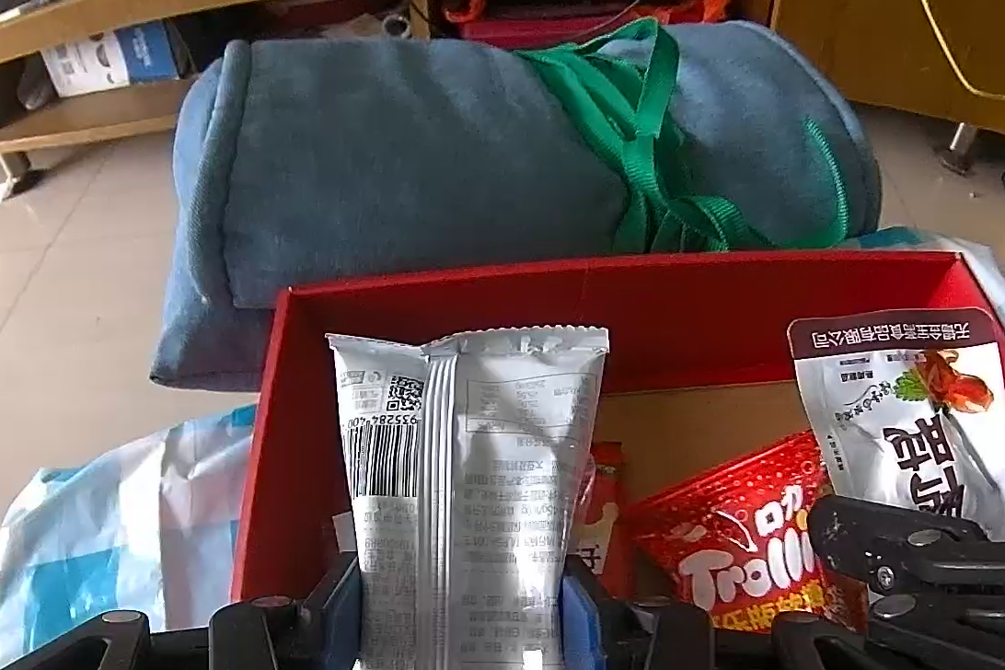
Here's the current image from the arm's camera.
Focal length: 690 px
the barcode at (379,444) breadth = 17mm
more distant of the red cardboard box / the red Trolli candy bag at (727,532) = The red cardboard box
